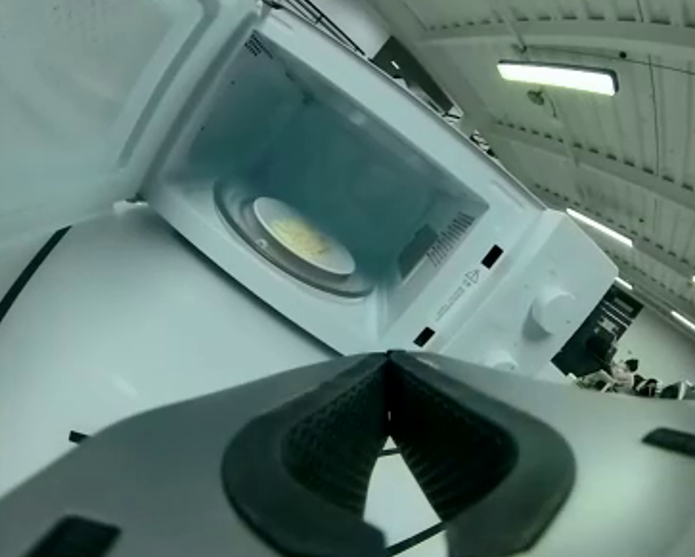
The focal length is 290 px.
Estimate the depth separation of the spot at pixel <594, 155> relative to the spot at pixel <554, 322>. Use m. Digits only.

2.09

If you measured straight from the spot at pixel <594, 155> to the spot at pixel <554, 322> with a ruler, what would you get? Use m. Digits only.

3.54

What's the camera's distance to the spot at pixel <594, 69>? Use m. Digits only.

1.19

Estimate the camera's range to the spot at pixel <263, 171>. Use m. Digits only.

0.48

how far away is the spot at pixel <617, 129> from the spot at pixel <594, 69>
Use m. Digits only.

1.01

Camera-to-spot at pixel <638, 180> range? Use m. Digits only.

1.96

the depth at the spot at pixel <617, 129>? Use m. Digits only.

1.75

